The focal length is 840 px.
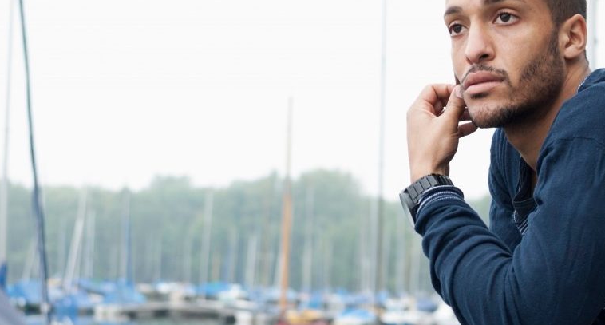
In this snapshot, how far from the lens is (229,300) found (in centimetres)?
5918

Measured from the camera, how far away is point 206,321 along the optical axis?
5100 cm

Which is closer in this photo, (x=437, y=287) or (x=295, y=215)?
(x=437, y=287)

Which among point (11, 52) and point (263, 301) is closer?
point (11, 52)

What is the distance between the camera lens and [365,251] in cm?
5384

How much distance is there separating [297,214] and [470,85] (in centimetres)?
7614

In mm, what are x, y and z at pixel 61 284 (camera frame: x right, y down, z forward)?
(-15581, 7872, 53489)

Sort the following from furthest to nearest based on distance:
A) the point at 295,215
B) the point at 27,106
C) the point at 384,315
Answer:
the point at 295,215 → the point at 384,315 → the point at 27,106

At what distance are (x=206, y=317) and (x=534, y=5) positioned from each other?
5301 centimetres

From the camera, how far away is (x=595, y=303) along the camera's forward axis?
45.7 inches

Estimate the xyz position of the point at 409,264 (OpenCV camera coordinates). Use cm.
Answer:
(789, 759, 6267)

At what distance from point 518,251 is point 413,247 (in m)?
62.0

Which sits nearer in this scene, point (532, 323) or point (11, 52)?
point (532, 323)

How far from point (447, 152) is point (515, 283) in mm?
415

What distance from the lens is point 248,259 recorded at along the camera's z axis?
238 feet

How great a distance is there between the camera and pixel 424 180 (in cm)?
147

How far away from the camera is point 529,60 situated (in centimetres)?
141

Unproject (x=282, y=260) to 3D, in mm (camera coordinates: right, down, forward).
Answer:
(-650, 3265, 27917)

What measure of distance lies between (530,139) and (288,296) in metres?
61.0

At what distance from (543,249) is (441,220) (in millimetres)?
243

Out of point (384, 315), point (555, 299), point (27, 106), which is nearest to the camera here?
point (555, 299)

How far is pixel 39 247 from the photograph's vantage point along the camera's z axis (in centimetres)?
1590

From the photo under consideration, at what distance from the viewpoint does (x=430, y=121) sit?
1.62 m
